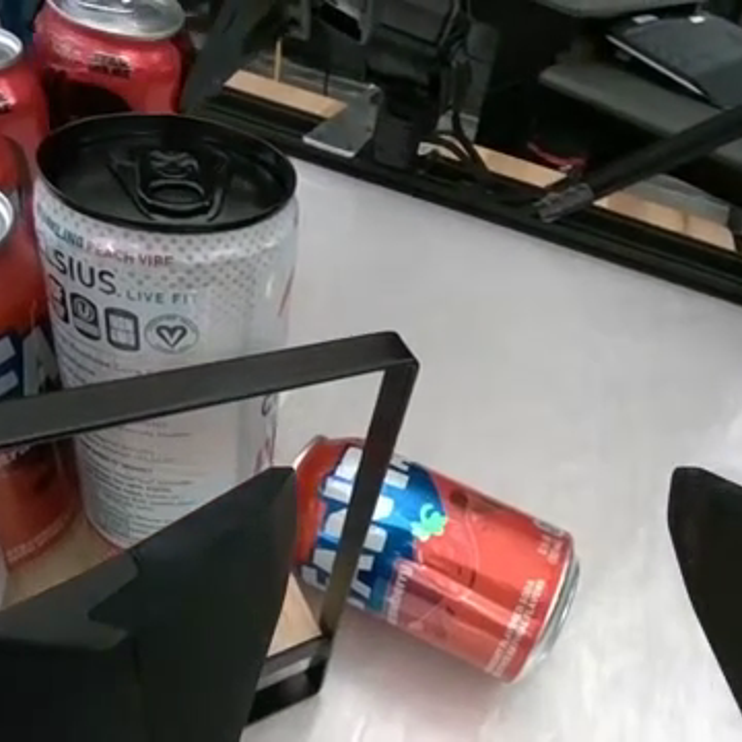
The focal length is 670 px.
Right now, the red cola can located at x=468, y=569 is 15.2 cm from the gripper tips.
